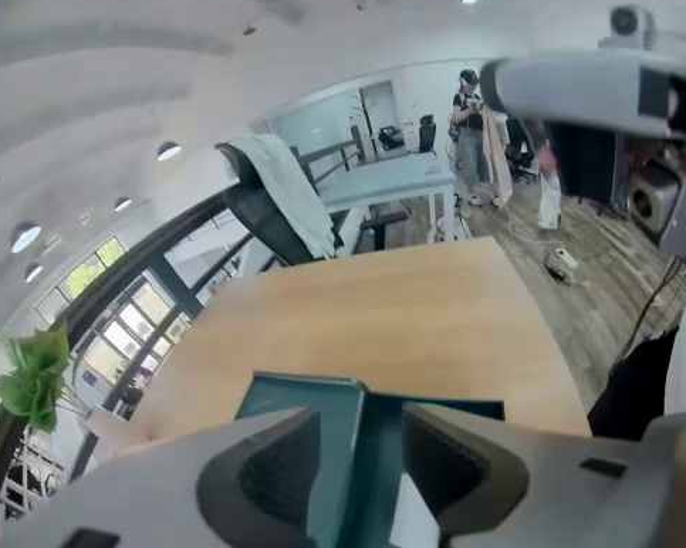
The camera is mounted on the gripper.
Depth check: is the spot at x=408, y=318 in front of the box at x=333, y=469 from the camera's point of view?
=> no
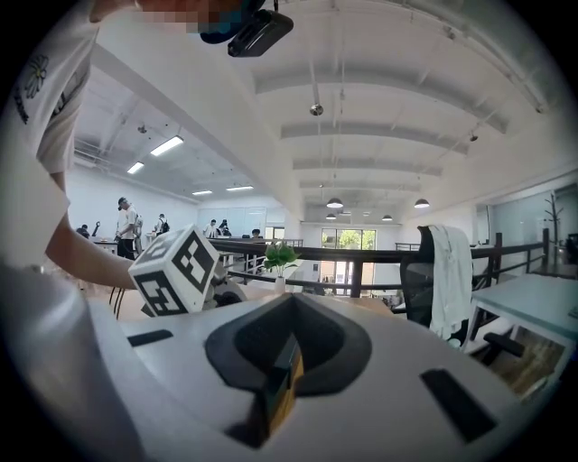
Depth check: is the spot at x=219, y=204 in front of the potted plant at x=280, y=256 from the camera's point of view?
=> no
